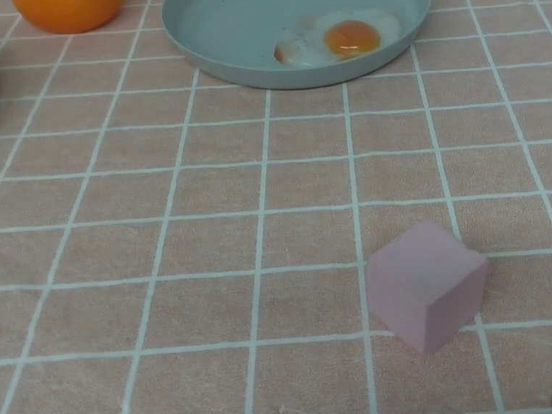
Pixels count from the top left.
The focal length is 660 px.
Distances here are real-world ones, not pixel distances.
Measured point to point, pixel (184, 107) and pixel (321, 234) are 143 millimeters apart.
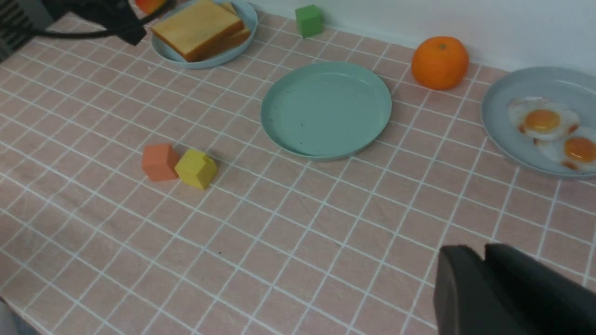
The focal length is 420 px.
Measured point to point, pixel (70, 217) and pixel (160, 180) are 123 millimeters apart.
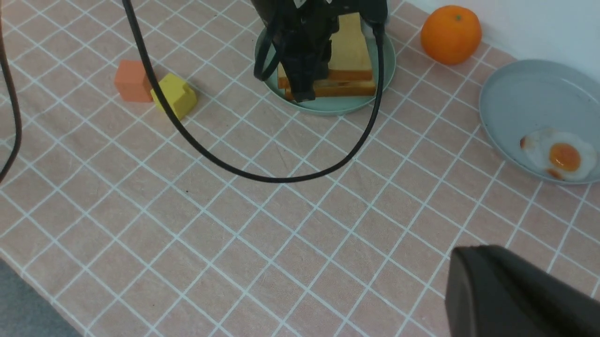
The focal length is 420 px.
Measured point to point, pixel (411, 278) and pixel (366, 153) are 156 millimeters apart.
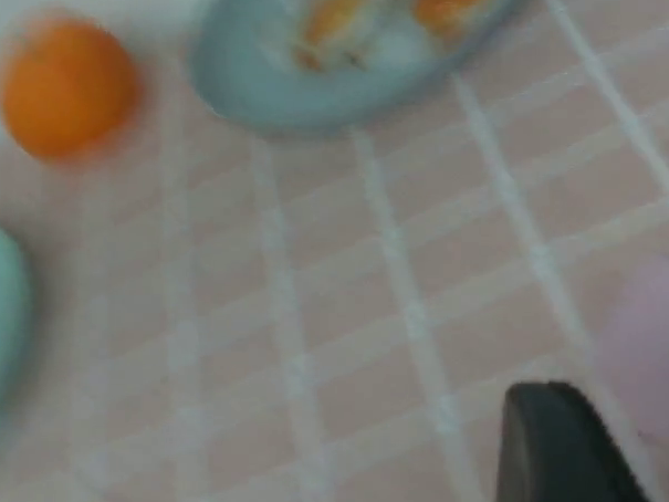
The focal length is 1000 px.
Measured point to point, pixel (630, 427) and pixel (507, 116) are 145 millimeters apart.
